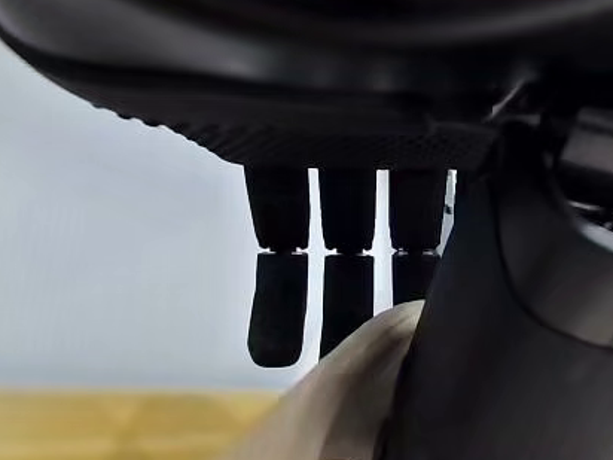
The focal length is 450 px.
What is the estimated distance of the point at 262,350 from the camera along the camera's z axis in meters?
0.146

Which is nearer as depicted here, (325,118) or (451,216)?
(325,118)

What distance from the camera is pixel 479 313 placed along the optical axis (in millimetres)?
63

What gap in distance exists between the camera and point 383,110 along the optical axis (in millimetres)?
60

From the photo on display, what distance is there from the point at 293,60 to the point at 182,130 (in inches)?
1.03

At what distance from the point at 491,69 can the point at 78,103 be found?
9.02 inches

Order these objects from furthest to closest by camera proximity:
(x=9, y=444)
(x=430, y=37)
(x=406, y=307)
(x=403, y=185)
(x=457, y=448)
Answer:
(x=9, y=444) > (x=403, y=185) > (x=406, y=307) > (x=457, y=448) > (x=430, y=37)

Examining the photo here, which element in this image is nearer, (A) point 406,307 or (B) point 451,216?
(A) point 406,307

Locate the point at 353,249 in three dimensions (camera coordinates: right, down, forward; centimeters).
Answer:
(1.6, 0.7, 15.3)

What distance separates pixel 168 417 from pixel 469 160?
6.43 inches

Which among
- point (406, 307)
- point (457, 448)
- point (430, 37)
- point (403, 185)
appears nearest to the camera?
point (430, 37)

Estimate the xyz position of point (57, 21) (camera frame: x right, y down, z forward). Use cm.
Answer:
(-2.7, -2.3, 5.8)

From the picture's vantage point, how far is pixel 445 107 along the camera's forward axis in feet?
0.195

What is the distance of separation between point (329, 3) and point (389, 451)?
0.079m

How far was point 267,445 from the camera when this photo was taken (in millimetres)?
83

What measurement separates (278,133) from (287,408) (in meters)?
0.051

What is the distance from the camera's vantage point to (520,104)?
0.186ft

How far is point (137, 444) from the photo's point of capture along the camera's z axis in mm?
186

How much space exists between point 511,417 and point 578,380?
0.51 inches

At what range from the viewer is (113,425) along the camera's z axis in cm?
19.3

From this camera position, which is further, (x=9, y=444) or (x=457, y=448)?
(x=9, y=444)

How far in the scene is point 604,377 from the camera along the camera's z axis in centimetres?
5.6

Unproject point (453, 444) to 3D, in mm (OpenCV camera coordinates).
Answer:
(25, 37, 74)
